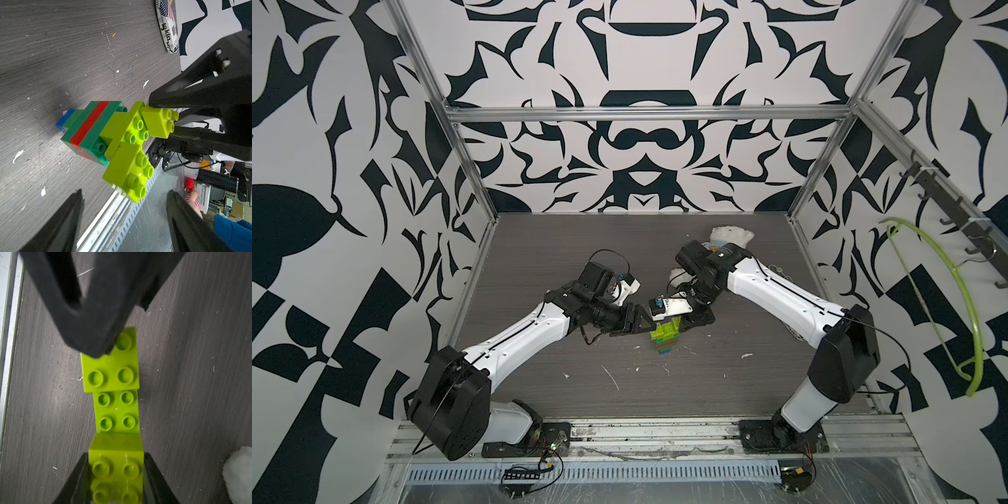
how far do the fingers have to go forward to get to the toy blocks near [91, 129]
[mm] Reply in plain English. 68 millimetres ahead.
left/right + up/down from the gripper axis to the toy blocks near [91, 129]
[mm] Reply in plain English. You'd go 33 millimetres to the left and 14 millimetres up.
